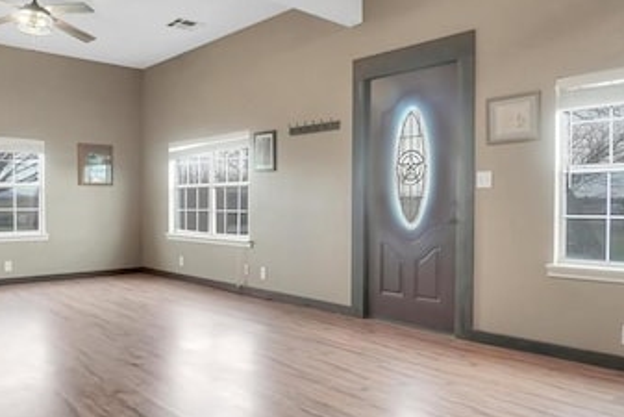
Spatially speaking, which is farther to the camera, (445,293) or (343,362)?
(445,293)

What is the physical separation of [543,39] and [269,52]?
336cm

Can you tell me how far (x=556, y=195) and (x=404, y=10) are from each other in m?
2.14

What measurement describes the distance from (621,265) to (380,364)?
1.73 m

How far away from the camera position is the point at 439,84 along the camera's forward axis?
14.9ft

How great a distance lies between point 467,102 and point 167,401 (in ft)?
9.91

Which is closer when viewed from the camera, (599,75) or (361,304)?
(599,75)

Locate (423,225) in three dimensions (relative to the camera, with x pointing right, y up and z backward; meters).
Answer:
(0.98, -0.15, -4.68)

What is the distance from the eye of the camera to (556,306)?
3722 mm

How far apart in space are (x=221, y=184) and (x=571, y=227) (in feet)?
15.2

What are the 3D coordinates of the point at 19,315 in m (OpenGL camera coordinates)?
(-2.76, -1.04, -5.49)

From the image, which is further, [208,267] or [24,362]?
[208,267]

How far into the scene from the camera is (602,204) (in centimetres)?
360

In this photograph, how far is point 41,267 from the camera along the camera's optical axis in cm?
785

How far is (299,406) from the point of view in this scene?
2.91 metres

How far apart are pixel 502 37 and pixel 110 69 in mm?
6256

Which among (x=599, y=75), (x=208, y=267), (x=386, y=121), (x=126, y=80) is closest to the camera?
(x=599, y=75)

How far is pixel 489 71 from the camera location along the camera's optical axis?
413 cm

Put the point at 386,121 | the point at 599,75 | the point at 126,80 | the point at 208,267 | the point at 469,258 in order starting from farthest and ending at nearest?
the point at 126,80 → the point at 208,267 → the point at 386,121 → the point at 469,258 → the point at 599,75

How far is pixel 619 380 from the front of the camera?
3179 mm

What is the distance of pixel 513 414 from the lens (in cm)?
271

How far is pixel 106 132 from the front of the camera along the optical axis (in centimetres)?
840

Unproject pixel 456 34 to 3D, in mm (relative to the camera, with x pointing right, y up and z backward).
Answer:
(1175, 1394, -4359)
